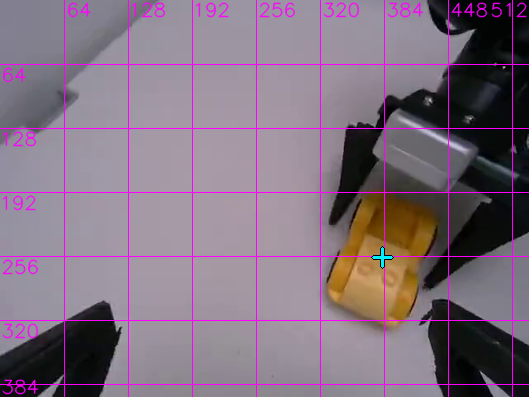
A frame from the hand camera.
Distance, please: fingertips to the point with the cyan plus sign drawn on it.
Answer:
14.1cm
